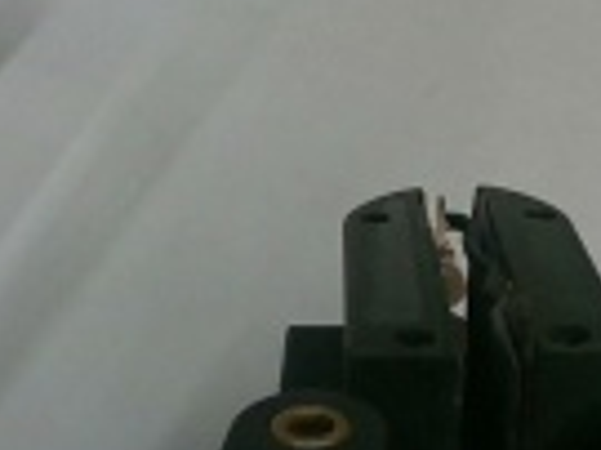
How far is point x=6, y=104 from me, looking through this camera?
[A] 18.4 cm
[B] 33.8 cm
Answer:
[A] 18.4 cm
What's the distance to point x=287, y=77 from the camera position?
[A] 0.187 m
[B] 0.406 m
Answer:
[A] 0.187 m
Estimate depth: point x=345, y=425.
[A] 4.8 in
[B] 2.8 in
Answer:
[B] 2.8 in
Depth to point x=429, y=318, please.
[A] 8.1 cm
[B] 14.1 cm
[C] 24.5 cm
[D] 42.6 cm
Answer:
[A] 8.1 cm
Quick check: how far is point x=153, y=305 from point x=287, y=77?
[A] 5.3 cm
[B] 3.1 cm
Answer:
[A] 5.3 cm
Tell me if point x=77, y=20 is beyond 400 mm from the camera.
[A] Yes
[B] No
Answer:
[B] No
